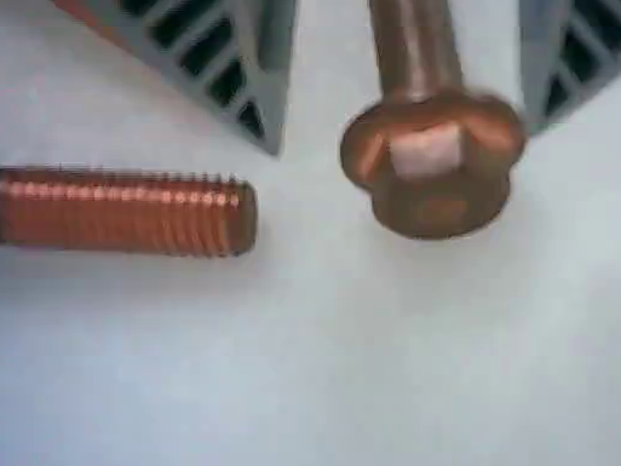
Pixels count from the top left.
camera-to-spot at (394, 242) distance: 15 cm
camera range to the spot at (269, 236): 15 cm
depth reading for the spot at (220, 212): 12 cm
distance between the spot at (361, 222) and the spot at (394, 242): 1 cm
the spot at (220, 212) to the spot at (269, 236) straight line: 3 cm
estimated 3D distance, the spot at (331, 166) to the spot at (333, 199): 1 cm
